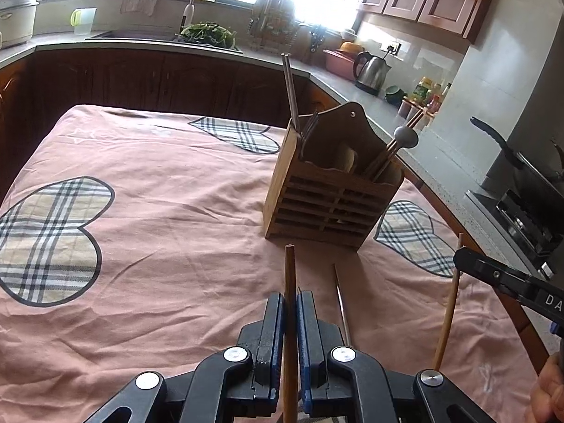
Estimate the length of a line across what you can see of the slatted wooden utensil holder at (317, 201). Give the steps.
Actual size ≈ 18.9 cm
Edge pixels: (319, 241), (358, 104)
Apparent size = √((358 − 319)² + (241 − 104)²) = 142 px
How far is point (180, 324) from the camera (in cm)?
23.6
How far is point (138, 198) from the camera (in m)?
0.340
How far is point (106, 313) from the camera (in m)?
0.213
